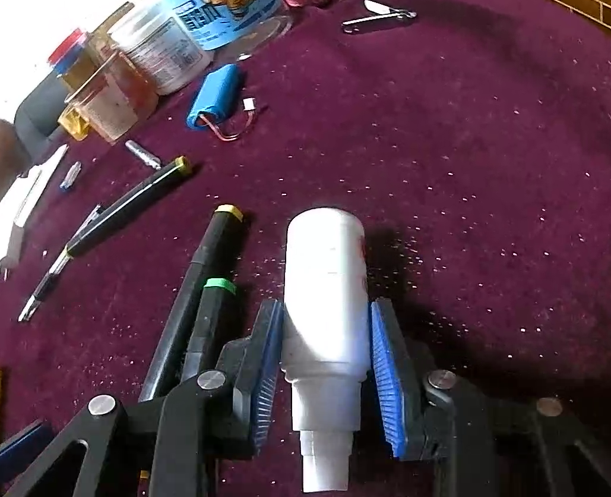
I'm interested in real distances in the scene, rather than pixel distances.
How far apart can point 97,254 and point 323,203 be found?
0.198 meters

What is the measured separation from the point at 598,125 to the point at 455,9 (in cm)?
14.1

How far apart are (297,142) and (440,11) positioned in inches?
5.71

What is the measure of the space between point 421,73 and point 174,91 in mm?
280

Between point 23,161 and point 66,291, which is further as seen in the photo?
point 23,161

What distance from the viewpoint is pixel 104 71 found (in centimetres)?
30.7

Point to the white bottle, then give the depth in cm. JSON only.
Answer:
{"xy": [326, 293], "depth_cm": 11.6}

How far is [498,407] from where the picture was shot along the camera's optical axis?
2.80 inches

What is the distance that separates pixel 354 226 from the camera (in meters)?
0.133

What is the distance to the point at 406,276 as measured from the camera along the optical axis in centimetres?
13.8

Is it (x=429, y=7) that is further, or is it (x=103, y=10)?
(x=103, y=10)

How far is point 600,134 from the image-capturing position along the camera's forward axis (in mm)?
117

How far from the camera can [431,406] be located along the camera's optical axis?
0.074m

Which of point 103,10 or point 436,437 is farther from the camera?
point 103,10

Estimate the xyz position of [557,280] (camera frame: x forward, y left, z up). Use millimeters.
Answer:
(107, -89, -13)

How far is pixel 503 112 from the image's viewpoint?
15.1 cm

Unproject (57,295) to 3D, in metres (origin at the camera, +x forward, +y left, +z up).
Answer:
(0.265, 0.217, -0.045)

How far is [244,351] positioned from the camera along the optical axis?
9.5 centimetres
